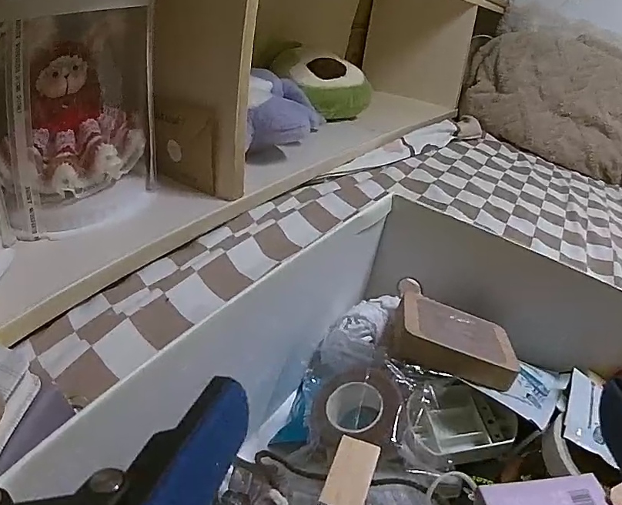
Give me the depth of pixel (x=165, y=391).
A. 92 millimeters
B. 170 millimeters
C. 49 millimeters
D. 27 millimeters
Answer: B.
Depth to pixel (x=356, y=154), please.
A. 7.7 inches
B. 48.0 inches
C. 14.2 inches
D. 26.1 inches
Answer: D.
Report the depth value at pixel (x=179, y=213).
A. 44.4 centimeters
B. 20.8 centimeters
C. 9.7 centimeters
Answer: A.
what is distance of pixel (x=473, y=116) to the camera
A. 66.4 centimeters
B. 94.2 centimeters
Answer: B.
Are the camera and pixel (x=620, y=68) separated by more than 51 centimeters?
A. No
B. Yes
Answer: B.
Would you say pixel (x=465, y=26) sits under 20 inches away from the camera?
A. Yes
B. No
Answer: B.
